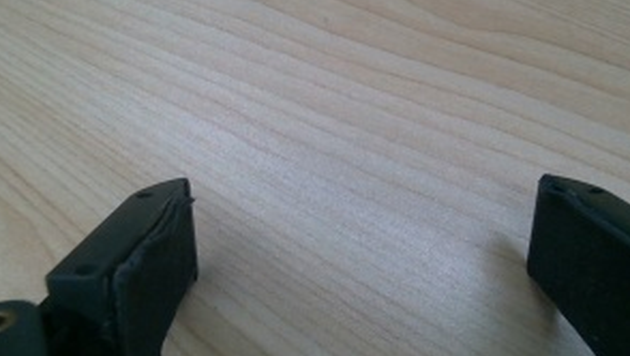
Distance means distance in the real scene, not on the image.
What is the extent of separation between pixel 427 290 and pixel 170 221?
0.061m

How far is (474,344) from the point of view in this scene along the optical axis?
0.340 feet

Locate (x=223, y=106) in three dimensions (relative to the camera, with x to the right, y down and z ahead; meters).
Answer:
(-0.025, -0.020, 0.131)

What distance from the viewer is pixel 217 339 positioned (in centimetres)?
10.4

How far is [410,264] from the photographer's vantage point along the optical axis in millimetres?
111

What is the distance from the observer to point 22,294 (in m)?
0.111

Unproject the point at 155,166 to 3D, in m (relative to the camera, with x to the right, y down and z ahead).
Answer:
(-0.042, -0.003, 0.123)

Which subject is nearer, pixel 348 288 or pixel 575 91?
pixel 348 288

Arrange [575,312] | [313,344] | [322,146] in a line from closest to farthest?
[575,312], [313,344], [322,146]

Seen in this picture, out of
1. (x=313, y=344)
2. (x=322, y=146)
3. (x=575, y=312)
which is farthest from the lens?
(x=322, y=146)

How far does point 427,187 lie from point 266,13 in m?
0.075

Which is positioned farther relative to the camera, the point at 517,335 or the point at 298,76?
the point at 298,76

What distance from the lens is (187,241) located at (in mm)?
87

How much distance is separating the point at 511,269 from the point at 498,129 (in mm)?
39

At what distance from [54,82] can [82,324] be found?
97mm

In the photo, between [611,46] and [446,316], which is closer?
[446,316]

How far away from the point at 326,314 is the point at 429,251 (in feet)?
0.095

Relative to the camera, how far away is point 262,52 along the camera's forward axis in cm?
13.8

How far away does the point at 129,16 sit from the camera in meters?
0.146

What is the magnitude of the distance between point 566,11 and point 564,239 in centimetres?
9.8

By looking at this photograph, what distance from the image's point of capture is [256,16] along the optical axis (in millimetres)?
146

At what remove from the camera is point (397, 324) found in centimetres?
10.5

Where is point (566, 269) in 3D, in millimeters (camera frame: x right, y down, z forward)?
(45, 16, 81)
